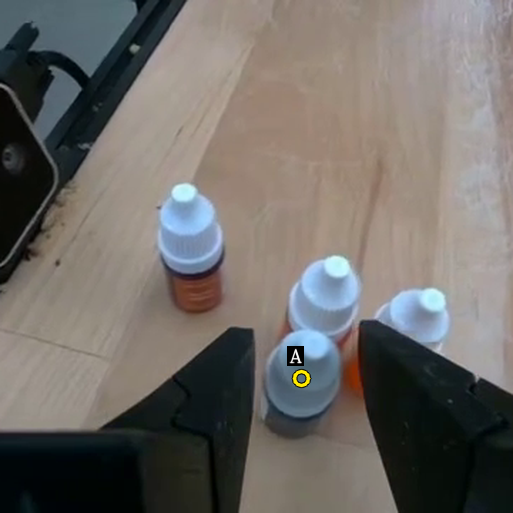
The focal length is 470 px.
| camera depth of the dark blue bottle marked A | 10 centimeters |
